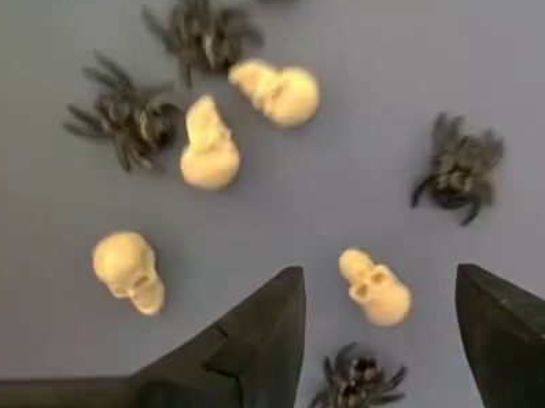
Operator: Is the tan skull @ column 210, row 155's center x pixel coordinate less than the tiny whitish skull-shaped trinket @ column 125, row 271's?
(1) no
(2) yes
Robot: 1
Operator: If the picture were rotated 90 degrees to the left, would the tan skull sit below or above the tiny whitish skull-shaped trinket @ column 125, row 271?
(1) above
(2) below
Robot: 1
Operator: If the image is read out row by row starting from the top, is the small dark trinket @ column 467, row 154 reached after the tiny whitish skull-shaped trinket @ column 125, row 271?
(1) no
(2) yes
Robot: 1
